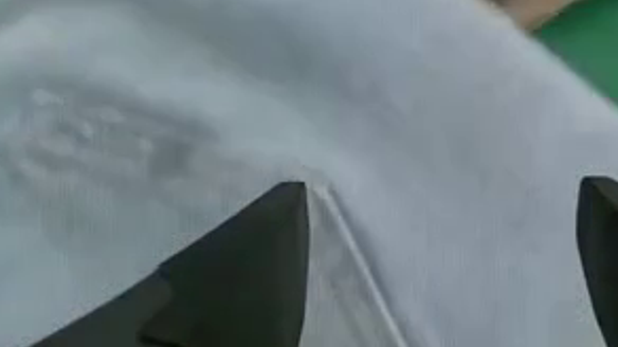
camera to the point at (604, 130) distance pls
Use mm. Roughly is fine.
about 178 mm

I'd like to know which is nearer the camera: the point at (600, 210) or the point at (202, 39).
the point at (600, 210)

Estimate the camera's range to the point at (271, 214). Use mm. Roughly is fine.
about 92 mm

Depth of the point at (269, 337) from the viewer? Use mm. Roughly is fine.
about 85 mm

